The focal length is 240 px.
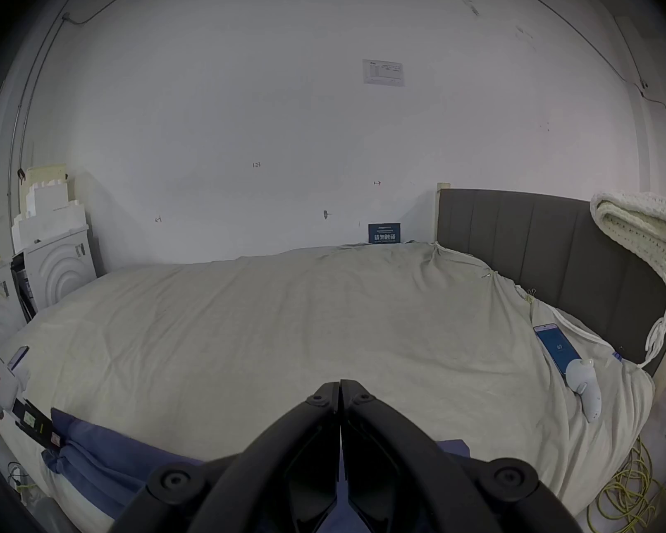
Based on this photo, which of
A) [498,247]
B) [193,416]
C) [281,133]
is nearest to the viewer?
[193,416]

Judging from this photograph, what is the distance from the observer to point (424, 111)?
3.422 ft

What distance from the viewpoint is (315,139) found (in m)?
1.07

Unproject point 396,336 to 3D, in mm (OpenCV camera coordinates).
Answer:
(126, 139, 442)

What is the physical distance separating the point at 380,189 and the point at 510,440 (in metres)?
1.16

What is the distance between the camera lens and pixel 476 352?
36.2cm

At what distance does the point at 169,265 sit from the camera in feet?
3.60

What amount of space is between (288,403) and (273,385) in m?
0.05

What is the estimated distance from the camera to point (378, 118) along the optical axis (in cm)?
105.5

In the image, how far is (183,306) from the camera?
60.6 cm

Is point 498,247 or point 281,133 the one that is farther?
point 281,133

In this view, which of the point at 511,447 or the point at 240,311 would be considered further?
the point at 240,311

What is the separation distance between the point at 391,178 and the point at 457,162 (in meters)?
0.42

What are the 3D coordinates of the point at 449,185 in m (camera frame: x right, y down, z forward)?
(0.602, -0.435, 1.088)

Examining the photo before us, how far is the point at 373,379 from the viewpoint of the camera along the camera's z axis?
344 mm

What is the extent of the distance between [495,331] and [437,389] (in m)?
0.21

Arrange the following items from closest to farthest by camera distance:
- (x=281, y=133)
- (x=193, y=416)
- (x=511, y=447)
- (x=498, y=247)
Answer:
(x=511, y=447) → (x=193, y=416) → (x=498, y=247) → (x=281, y=133)

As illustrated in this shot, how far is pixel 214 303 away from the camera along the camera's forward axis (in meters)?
0.62

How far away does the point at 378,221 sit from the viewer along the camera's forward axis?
3.989 ft

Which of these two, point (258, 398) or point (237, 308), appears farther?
point (237, 308)

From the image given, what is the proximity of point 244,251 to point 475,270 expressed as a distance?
1.09 meters

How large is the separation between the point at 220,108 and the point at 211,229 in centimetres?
66.1

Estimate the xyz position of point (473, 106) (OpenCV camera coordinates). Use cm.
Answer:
(80.8, -96.9, 102.3)
